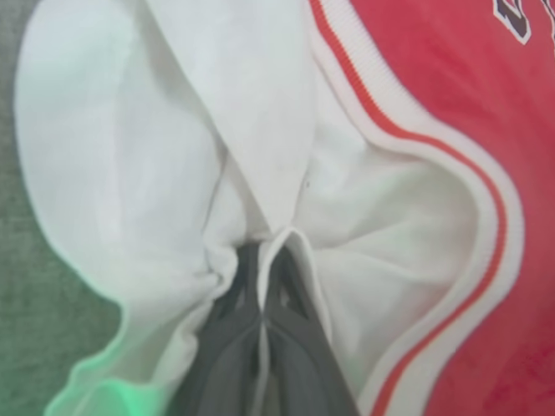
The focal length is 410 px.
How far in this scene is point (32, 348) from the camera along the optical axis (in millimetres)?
75

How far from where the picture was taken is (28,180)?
0.242 ft

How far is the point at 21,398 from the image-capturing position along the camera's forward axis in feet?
0.240

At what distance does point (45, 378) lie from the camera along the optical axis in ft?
0.247

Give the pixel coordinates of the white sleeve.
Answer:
(134, 132)

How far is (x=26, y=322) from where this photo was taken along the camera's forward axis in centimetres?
7.5

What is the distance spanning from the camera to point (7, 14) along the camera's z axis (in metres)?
0.079

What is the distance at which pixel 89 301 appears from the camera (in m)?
0.080

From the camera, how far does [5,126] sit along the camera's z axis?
7.6 centimetres
